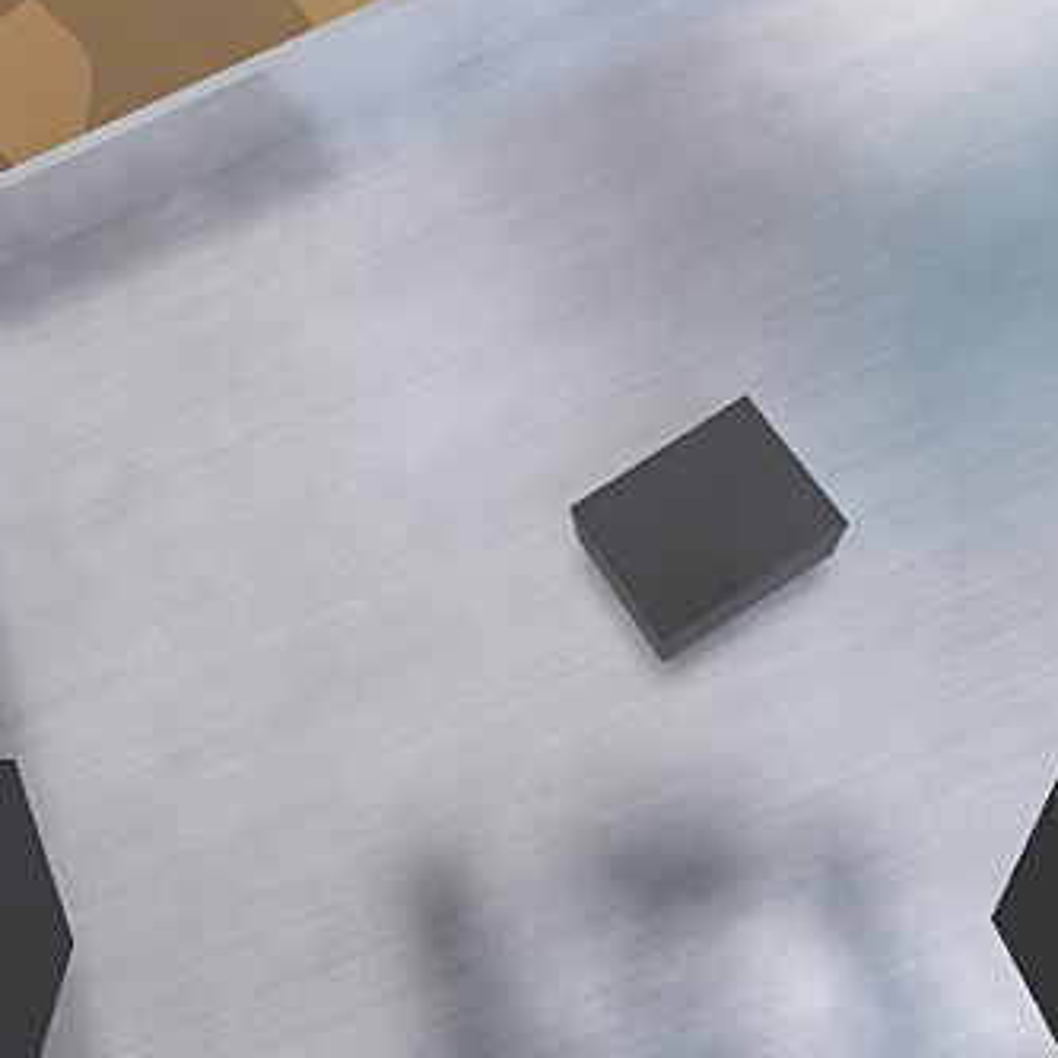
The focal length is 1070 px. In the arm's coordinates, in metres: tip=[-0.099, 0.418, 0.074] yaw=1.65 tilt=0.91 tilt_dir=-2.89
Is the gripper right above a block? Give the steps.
Block: at (706, 529)
Spot straight below the gripper: (600, 857)
Offset right in the picture ~ 0.019 m
Offset up in the picture ~ 0.045 m
Picture right, in the arm's axes = (cos(yaw), sin(yaw)) = (cos(1.65), sin(1.65)) = (-0.079, 0.997)
Picture up, in the arm's axes = (-sin(yaw), cos(yaw)) = (-0.997, -0.079)
Move = offset right * picture right + offset up * picture up = 0.019 * (-0.079, 0.997) + 0.045 * (-0.997, -0.079) = (-0.046, 0.015) m
New position = tip + move = (-0.099, 0.418) + (-0.046, 0.015) = (-0.145, 0.433) m
Distance to move = sqrt((-0.046)**2 + 0.015**2) = 0.048 m
Lined up (within 0.02 m)? 0.048 >= 0.02, so no
